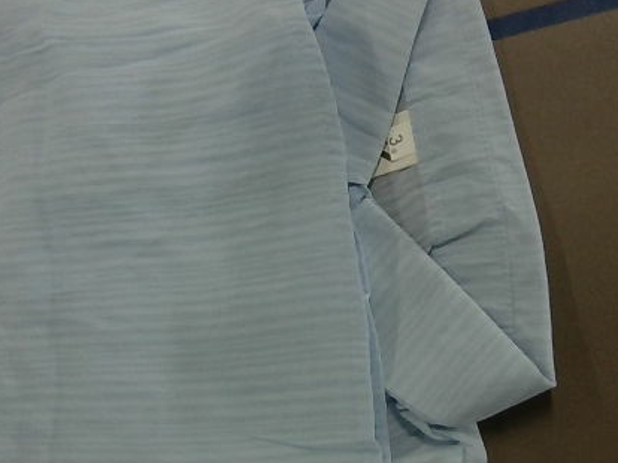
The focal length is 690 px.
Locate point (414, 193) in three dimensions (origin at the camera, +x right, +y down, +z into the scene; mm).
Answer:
(43, -16, 283)

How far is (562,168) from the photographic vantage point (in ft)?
0.870

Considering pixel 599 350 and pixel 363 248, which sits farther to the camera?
pixel 363 248

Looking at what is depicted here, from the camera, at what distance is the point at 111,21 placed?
1.172ft

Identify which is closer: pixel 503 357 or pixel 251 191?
pixel 503 357

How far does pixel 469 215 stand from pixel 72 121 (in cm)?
19.3

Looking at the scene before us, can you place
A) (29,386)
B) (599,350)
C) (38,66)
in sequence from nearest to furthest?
(599,350) → (29,386) → (38,66)

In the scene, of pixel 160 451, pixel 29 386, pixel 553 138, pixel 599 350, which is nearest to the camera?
pixel 599 350

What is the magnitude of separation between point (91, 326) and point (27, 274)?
0.047 m

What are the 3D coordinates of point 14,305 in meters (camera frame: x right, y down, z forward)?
(-0.142, 0.036, 0.343)

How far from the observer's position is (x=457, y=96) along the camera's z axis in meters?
0.285

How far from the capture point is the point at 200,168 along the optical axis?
316 mm

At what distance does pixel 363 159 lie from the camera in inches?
11.61

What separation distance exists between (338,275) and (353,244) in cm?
1.5

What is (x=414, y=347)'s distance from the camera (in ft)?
0.877

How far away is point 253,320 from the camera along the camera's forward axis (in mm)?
297

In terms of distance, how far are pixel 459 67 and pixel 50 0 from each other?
0.225 meters

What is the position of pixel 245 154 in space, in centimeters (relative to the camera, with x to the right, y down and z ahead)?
(-2.8, -3.4, 30.6)

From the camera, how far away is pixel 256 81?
0.303 m

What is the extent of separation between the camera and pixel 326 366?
28.0 centimetres

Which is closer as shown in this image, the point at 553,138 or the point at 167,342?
the point at 553,138

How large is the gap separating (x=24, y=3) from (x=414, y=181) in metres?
0.242

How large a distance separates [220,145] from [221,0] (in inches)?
2.91
